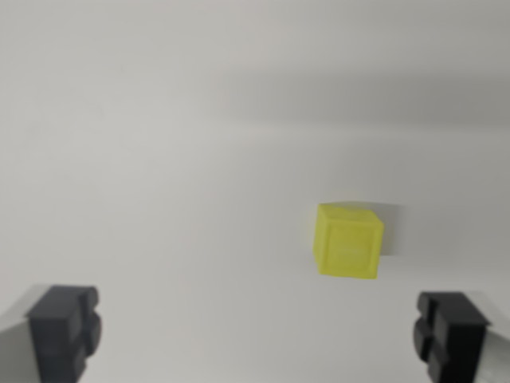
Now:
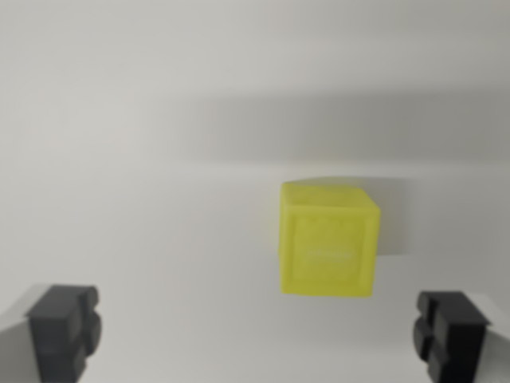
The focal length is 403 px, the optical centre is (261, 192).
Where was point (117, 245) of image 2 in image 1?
[206, 239]
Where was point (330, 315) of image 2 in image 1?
[345, 295]
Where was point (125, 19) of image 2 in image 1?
[228, 97]
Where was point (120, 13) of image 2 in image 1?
[226, 93]
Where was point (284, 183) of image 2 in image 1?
[321, 204]
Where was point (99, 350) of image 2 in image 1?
[185, 312]
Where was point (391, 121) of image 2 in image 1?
[393, 168]
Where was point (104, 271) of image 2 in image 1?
[195, 257]
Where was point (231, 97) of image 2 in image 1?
[290, 147]
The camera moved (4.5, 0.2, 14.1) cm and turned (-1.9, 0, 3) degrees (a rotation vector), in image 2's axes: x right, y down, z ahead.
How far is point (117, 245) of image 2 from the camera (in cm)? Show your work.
In image 1: (206, 239)
Lens distortion: small
Corrected for the turn = (206, 239) rotated by (1.9, 0, -3) degrees = (208, 228)
Parallax in x = 208 - 117 = 91 px
Pixels from centre = 208 - 261 = -53 px
Depth = (focal length * move right - pixels from centre * move ahead) / parallax = (403 * 4.5 - (-53) * 14.1) / 91 = (1813.5 - (-747.3)) / 91 = 2560.8 / 91 = 28.1 cm
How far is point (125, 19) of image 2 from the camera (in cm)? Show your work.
In image 1: (228, 97)
Lens distortion: small
Corrected for the turn = (228, 97) rotated by (1.9, 0, -3) degrees = (222, 85)
Parallax in x = 222 - 125 = 97 px
Pixels from centre = 222 - 261 = -39 px
Depth = (focal length * move right - pixels from centre * move ahead) / parallax = (403 * 4.5 - (-39) * 14.1) / 97 = (1813.5 - (-549.9)) / 97 = 2363.4 / 97 = 24.4 cm
